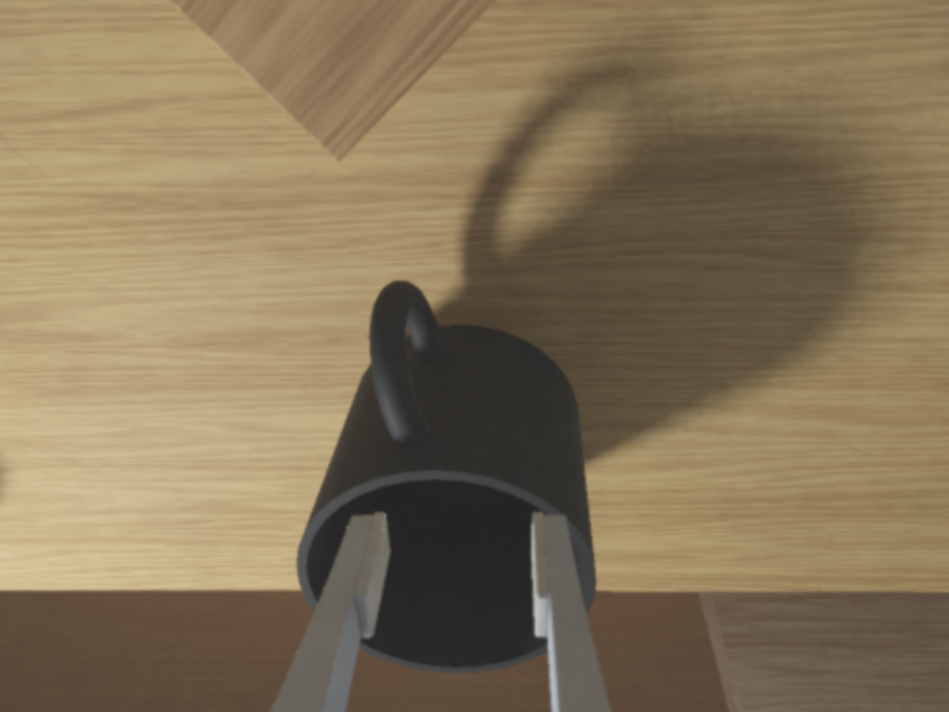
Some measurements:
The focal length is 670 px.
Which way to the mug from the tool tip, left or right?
From what I can see, left.

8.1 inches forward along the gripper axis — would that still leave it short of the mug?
no

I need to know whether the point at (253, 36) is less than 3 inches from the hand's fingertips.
no

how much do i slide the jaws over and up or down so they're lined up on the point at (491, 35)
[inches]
0 inches to the right and 3 inches up should do it.

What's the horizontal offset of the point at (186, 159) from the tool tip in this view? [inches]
My estimate is 4 inches to the left.

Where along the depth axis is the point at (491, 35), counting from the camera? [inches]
Around 8 inches.

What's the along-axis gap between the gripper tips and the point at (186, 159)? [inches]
4 inches along the approach axis.

